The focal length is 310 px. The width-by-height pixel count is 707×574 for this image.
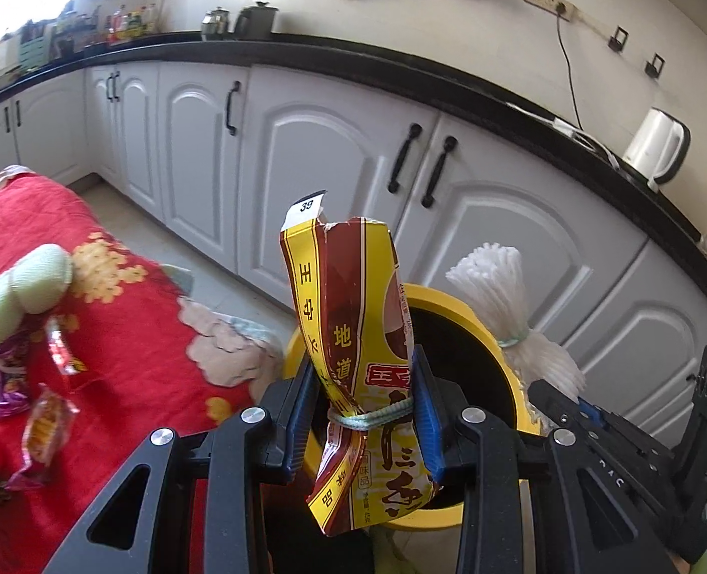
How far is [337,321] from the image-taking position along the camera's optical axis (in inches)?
3.62

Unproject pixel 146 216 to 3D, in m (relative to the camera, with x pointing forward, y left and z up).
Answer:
(1.072, 0.877, 0.297)

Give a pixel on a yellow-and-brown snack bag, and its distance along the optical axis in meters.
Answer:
(355,367), 0.094 meters

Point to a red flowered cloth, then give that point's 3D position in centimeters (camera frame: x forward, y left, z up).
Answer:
(125,337), at (17.4, 16.3, -3.6)

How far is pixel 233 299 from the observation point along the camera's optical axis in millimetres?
912

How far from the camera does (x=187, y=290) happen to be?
29.1 cm

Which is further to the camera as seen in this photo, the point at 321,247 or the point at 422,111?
the point at 422,111

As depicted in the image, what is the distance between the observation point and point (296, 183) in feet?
1.970

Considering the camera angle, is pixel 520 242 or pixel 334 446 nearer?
pixel 334 446

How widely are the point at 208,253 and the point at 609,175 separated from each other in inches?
40.30

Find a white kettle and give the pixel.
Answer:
[656,147]

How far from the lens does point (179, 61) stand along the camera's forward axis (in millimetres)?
541

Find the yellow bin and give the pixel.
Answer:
(460, 312)

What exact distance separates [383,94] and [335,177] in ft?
0.606

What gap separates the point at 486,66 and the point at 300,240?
0.998 meters

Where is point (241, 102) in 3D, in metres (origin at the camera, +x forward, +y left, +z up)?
(0.544, 0.243, 0.393)

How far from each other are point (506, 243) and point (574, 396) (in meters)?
0.346

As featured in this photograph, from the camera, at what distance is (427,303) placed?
370mm

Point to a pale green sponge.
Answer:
(15,302)

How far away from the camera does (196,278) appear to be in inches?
36.73

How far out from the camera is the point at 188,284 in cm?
29.5

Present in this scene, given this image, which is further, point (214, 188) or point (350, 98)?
point (214, 188)
